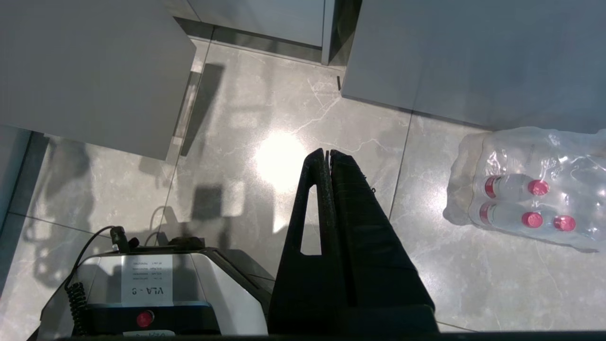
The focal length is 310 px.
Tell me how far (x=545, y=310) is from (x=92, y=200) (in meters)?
1.210

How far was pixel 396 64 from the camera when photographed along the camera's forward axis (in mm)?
570

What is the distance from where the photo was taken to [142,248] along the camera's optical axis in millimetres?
596

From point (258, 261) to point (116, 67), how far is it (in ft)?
1.756

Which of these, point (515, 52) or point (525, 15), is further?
point (515, 52)

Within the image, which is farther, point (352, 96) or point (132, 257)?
point (352, 96)

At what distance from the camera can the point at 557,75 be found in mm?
481

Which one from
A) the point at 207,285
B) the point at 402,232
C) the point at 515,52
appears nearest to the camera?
the point at 515,52

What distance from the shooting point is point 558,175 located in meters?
0.596

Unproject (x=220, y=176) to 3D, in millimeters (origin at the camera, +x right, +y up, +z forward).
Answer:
(-220, -11, 812)

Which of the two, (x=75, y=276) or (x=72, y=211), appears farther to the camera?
(x=72, y=211)

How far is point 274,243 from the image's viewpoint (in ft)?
2.600

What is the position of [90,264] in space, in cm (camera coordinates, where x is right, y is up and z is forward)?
(-40.2, -17.5, 57.0)

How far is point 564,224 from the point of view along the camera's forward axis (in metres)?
0.573

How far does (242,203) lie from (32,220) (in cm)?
58.1

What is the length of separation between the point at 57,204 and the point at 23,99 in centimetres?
59.2

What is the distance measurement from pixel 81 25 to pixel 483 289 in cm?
97.1

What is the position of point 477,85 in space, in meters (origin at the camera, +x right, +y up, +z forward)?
(0.335, 0.166, 0.575)

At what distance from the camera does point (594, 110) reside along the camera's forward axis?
55.6 centimetres

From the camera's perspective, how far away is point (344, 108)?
0.808 metres

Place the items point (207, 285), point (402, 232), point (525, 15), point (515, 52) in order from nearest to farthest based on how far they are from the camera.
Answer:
point (525, 15), point (515, 52), point (207, 285), point (402, 232)

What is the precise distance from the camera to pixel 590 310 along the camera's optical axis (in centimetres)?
74.3

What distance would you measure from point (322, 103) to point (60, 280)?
84.8cm
